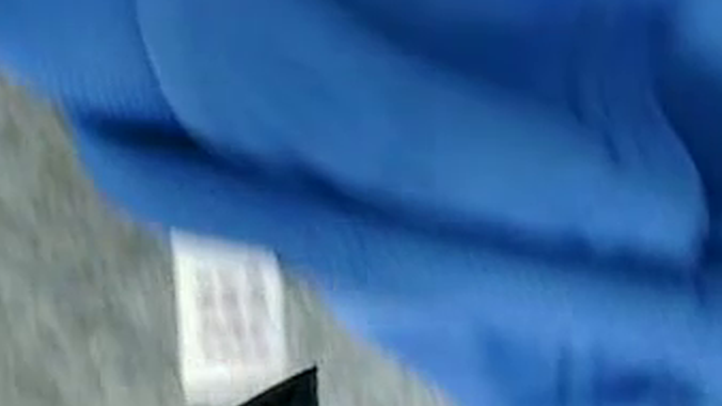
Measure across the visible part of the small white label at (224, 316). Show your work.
Physical size: about 1.8 cm
Opposite edges: (178, 322), (284, 310)
Size in pixels = sqrt((284 - 178)^2 + (322 - 310)^2) = 107 px
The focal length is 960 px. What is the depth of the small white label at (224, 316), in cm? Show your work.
Distance from the camera = focal length * physical size / size in pixels = 960 * 1.8 / 107 = 16.1 cm
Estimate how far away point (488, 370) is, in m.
0.16
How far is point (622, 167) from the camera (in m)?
0.13
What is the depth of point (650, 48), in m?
0.15
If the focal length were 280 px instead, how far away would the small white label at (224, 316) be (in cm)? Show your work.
Distance from the camera = focal length * physical size / size in pixels = 280 * 1.8 / 107 = 4.7 cm
